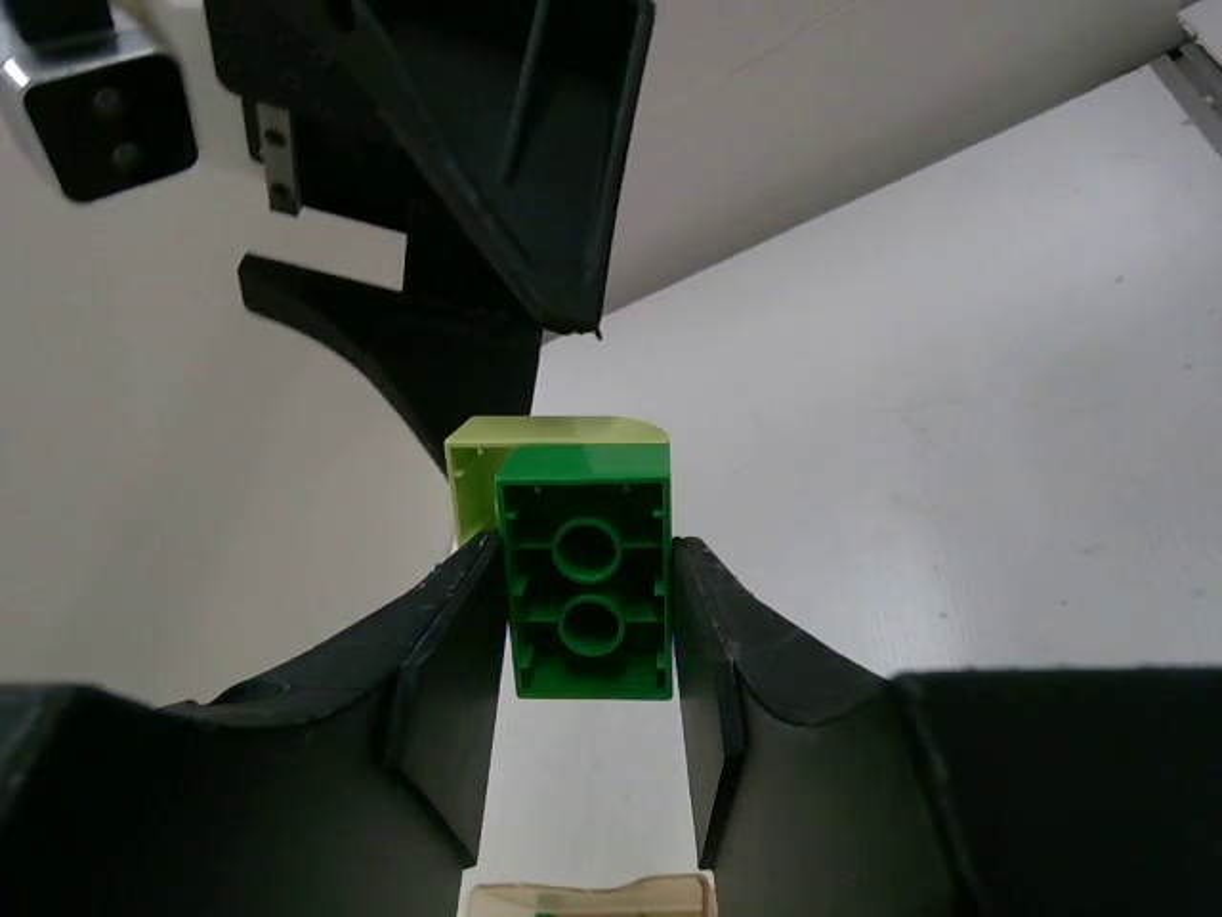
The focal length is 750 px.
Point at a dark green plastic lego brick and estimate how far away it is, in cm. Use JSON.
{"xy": [583, 511], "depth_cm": 14.1}
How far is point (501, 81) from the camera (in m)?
0.163
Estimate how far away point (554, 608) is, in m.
0.145
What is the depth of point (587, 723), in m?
0.545
